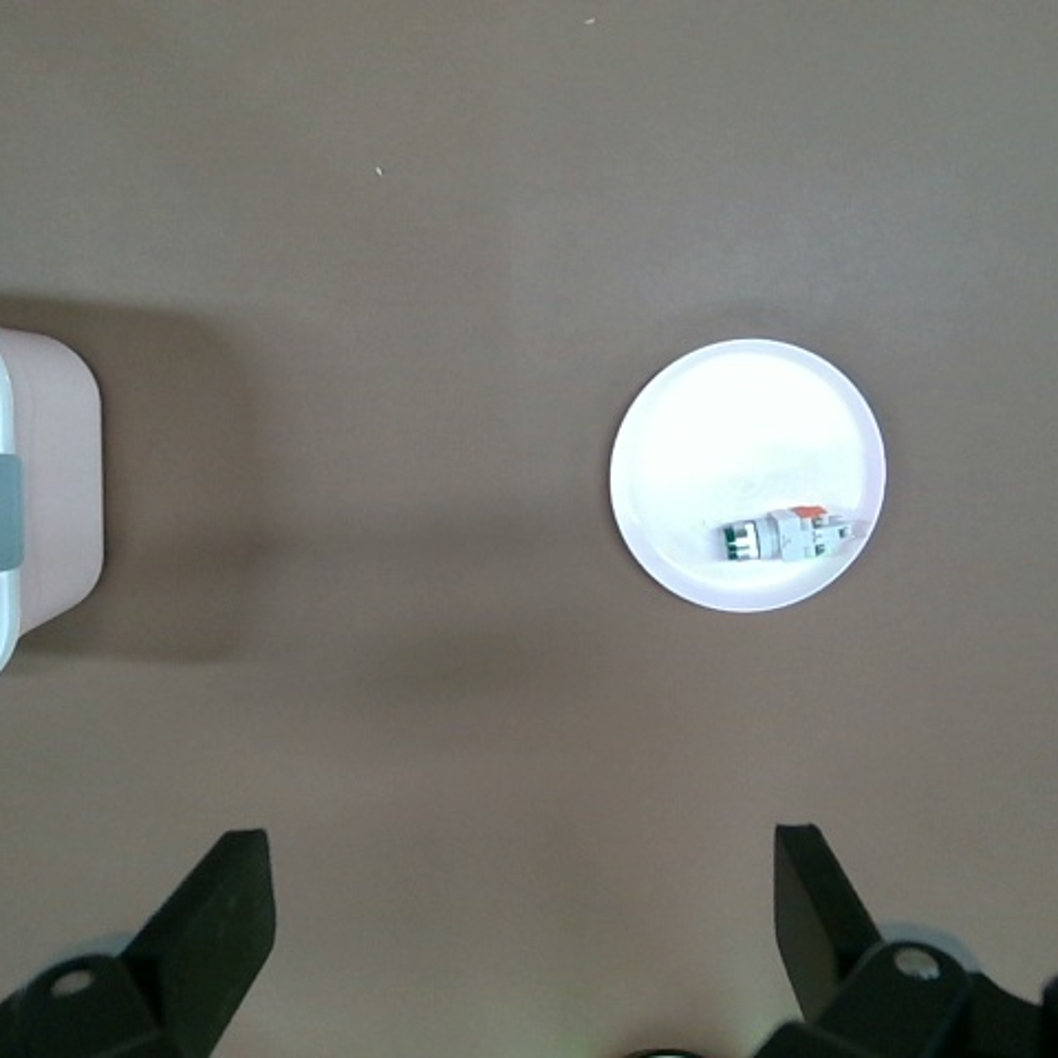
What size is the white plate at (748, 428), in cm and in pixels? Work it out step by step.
True size ≈ 18.6 cm
Opposite edges: (611, 476), (884, 476)
Apparent size = 884 − 611 = 273 px
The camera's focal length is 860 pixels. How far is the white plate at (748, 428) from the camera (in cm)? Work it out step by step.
Distance = focal length × true size / apparent size = 860 × 18.6 / 273 = 58.6 cm
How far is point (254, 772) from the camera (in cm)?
64.5
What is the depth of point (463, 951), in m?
0.664
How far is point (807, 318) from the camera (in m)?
0.572
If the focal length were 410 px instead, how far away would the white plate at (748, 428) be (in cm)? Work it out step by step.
Distance = focal length × true size / apparent size = 410 × 18.6 / 273 = 27.9 cm
